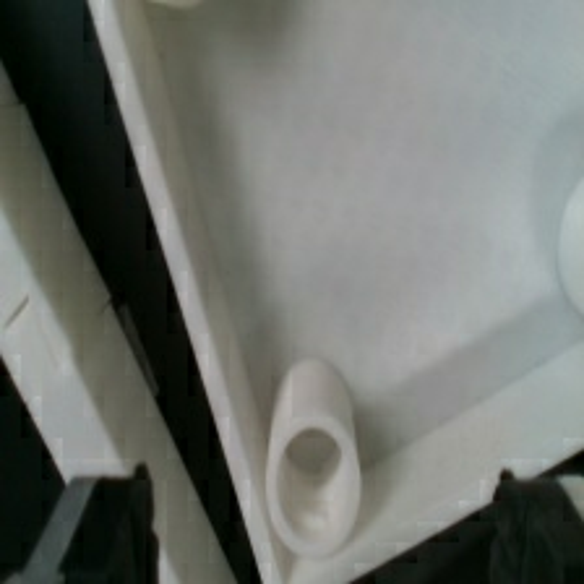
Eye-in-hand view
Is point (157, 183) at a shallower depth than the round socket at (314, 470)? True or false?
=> True.
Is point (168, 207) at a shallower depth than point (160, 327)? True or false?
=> True.
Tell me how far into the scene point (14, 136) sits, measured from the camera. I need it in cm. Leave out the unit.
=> 13.9
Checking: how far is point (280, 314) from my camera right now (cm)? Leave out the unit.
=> 15.9
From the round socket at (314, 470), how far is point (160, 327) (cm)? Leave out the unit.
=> 7.0
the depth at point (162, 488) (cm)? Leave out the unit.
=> 15.9
